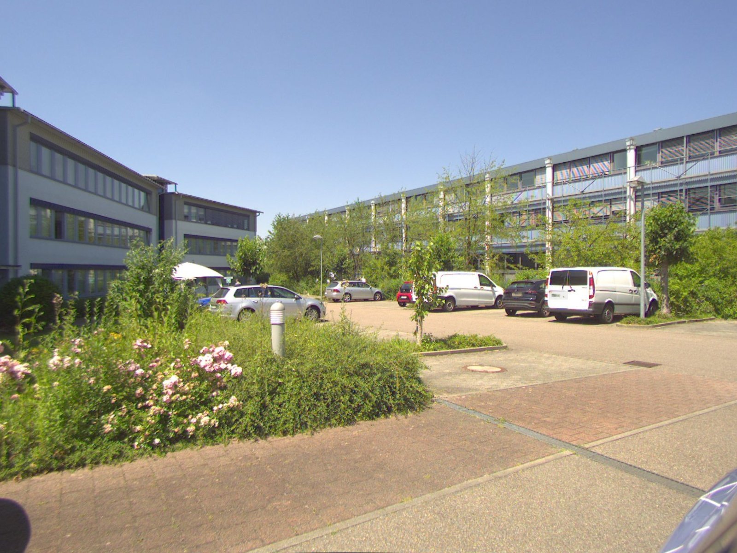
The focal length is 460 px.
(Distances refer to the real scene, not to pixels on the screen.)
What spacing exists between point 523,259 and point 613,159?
9753 millimetres

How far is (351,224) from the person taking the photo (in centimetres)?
4231

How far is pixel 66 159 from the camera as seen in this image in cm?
2677

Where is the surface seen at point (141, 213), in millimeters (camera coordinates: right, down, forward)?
(-18865, -5042, 37143)

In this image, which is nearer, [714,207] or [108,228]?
[714,207]

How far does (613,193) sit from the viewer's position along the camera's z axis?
104 ft

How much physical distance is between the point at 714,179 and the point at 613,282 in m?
16.4

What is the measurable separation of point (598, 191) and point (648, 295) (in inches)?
701

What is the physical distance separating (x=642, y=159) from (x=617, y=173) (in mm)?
3828

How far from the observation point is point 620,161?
32.1 m

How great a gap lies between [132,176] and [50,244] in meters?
12.5

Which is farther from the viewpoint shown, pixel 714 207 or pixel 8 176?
pixel 714 207

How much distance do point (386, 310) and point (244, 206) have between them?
1473 inches

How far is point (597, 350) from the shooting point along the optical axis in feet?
33.3

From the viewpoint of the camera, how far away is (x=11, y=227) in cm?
2092

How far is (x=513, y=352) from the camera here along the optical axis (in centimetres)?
997

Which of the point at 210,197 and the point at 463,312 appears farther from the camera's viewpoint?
the point at 210,197

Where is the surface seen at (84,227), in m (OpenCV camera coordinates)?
(-17.98, -3.00, 28.09)

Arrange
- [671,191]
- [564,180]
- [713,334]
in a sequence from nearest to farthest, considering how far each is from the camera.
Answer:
1. [713,334]
2. [671,191]
3. [564,180]

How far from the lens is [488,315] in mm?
18693

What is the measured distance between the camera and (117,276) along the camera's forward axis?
33.1 ft

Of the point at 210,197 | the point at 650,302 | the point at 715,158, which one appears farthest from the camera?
the point at 210,197

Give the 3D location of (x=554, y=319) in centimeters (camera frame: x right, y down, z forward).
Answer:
(669, 149, 1684)
